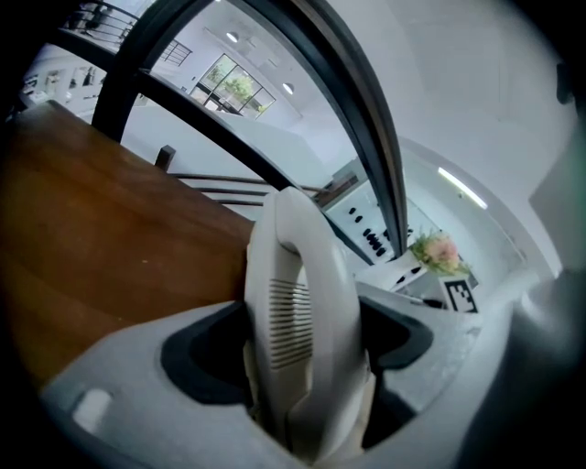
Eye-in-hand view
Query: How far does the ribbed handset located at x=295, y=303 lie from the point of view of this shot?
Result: 9.4 centimeters
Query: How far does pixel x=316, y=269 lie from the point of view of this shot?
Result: 8.1 centimeters
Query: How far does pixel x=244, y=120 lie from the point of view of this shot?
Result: 111.4 centimeters
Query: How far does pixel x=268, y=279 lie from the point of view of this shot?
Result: 8.8 centimeters
